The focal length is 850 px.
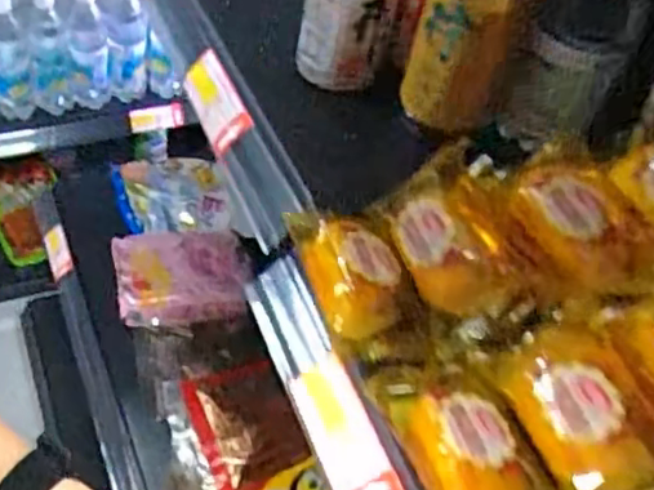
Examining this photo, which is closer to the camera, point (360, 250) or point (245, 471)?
point (360, 250)

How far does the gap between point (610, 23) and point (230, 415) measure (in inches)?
27.12

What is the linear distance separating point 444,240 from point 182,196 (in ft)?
3.144

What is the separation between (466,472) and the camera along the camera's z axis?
0.437 meters

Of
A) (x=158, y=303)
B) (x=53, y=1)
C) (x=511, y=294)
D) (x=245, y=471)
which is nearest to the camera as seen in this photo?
(x=511, y=294)

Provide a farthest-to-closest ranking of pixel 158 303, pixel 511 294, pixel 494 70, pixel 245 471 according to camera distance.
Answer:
pixel 158 303, pixel 245 471, pixel 494 70, pixel 511 294

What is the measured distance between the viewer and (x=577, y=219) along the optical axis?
0.503 metres

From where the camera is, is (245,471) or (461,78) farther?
(245,471)

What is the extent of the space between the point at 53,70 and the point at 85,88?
0.265 ft

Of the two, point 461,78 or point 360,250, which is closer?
point 360,250

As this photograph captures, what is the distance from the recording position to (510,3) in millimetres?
558

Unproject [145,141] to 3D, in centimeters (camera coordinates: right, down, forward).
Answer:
(-37.8, -21.3, 171.2)

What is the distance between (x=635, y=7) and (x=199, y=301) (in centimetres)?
80.0

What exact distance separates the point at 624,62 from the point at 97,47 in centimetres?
111.1

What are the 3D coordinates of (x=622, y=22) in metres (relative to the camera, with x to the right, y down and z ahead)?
(0.178, -0.137, 0.572)

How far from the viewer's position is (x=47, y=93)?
5.035ft

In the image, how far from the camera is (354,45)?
0.650 m

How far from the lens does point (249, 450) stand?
106.0 cm

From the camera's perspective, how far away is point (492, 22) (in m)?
0.569

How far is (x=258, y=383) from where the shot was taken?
43.09 inches

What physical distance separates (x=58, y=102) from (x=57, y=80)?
5.6 centimetres

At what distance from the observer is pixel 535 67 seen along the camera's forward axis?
0.592 meters

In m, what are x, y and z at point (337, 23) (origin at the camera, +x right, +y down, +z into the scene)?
(0.004, -0.161, 0.636)
